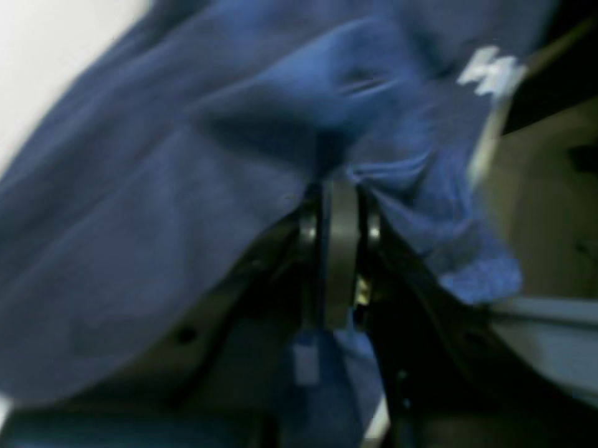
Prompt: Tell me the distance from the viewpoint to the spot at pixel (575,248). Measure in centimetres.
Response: 138.2cm

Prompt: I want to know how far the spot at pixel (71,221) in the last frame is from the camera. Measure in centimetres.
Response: 14.9cm

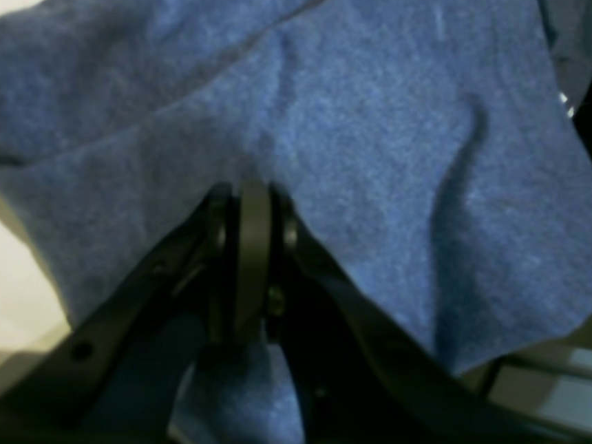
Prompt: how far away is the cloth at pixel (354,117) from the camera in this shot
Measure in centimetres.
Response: 16.0cm

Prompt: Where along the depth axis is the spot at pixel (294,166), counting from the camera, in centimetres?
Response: 14.3cm

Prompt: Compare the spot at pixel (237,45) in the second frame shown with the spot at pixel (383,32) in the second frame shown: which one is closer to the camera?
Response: the spot at pixel (237,45) in the second frame shown

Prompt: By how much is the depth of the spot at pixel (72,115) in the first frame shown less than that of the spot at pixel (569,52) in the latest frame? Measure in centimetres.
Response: 10.4cm

